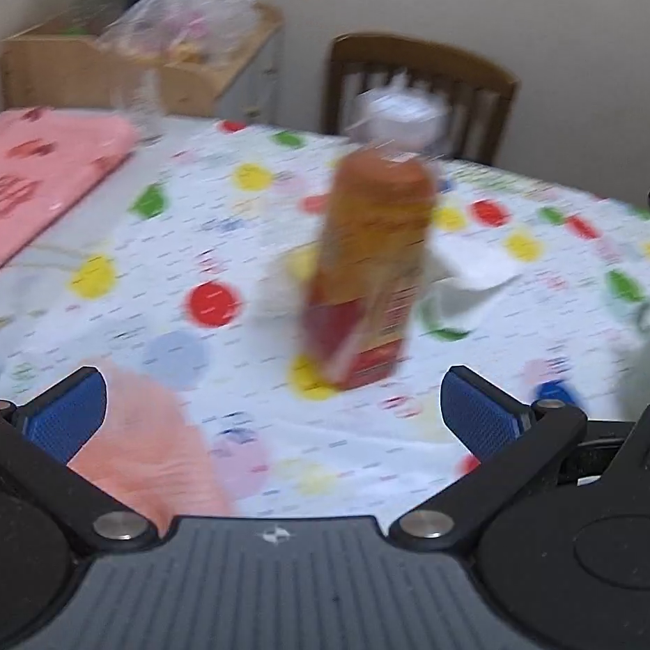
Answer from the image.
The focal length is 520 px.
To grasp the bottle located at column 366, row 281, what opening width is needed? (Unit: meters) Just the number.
0.058
